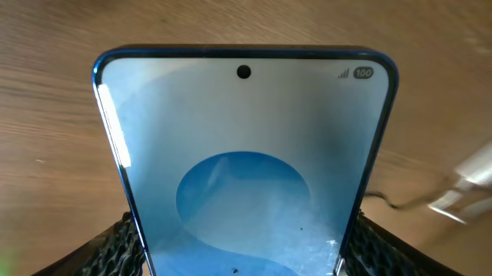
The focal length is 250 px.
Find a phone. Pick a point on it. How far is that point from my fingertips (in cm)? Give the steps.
Where the fingertips would meet: at (243, 226), depth ≈ 9.5 cm
Phone: at (244, 125), depth ≈ 6.5 cm
Ahead = object depth - fingertip depth = 6.5 - 9.5 = -3.0 cm
Right of the fingertips ≈ 0.1 cm
Down from the fingertips ≈ -3.7 cm
Total distance = √(ahead² + right² + down²) = √((-3.0)² + 0.1² + (-3.7)²) = 4.8 cm
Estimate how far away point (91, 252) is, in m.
0.063
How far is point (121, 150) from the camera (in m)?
0.069
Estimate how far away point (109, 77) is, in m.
0.060
